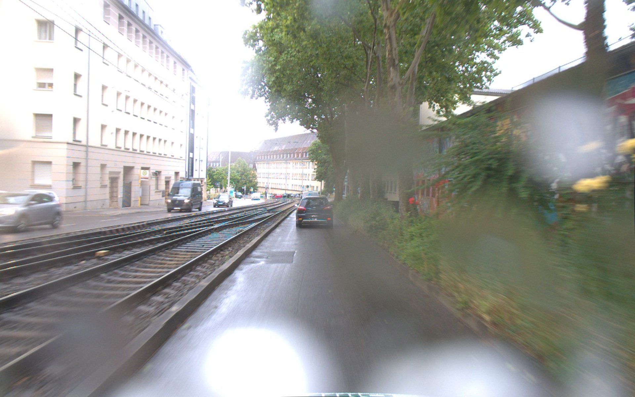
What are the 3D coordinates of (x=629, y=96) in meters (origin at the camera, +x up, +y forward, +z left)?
(2.00, 11.37, -6.54)

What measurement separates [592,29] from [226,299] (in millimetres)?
5734

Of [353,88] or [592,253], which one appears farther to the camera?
[353,88]

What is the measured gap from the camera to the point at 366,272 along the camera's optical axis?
34.0ft

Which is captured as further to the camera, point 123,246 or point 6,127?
point 6,127

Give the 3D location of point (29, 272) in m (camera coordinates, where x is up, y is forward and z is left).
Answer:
(-1.33, 9.69, 5.33)

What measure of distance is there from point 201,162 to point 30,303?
73771 millimetres

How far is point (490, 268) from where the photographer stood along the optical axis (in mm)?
6128

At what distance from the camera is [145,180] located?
4966 centimetres

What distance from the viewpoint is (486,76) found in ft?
88.2

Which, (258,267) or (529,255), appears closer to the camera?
(529,255)

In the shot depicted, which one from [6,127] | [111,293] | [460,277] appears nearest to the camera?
[460,277]

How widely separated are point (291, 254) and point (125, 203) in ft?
124

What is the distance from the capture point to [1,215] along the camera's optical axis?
19444mm

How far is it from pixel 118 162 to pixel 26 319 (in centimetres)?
4079

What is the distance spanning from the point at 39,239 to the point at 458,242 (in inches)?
508

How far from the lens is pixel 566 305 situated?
4.68m

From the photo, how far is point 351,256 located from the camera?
13.3 meters

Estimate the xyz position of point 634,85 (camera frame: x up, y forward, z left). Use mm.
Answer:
(2201, 11225, -6557)

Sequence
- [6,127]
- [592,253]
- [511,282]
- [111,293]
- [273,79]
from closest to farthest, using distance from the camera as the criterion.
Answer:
1. [592,253]
2. [511,282]
3. [111,293]
4. [273,79]
5. [6,127]

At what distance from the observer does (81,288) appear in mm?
8353

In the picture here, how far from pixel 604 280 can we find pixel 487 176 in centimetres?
465

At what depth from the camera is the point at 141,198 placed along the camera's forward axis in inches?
1957
